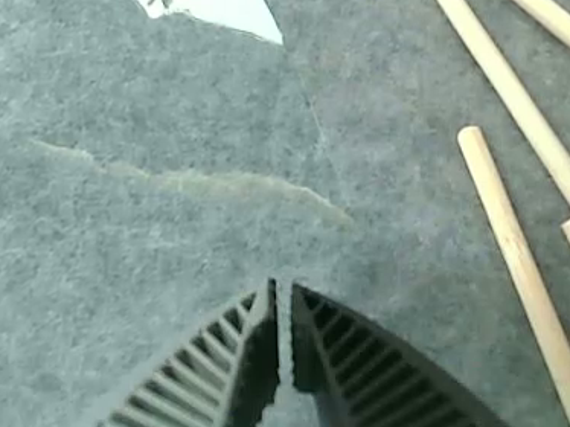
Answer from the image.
<question>Estimate the camera's range to the spot at [557, 3]. (Unit: mm)</question>
<answer>153</answer>
<question>Depth estimate for the spot at [165, 334], please. (Unit: mm)</question>
<answer>155</answer>
<question>What's the depth to the spot at [378, 37] in mm?</question>
<answer>161</answer>
<question>Estimate the camera's range to the spot at [421, 423]. (Unit: mm)</question>
<answer>93</answer>
<question>What's the distance to the spot at [28, 9] from the camera position in mm?</question>
<answer>177</answer>
<question>Depth of the spot at [250, 116] from the viewer in mm?</question>
<answer>162</answer>
<question>I want to know how far the spot at [419, 77] is from the camera. (Unit: mm)</question>
<answer>158</answer>
<question>The spot at [557, 3] to the spot at [421, 423], how far in mm?</question>
<answer>106</answer>
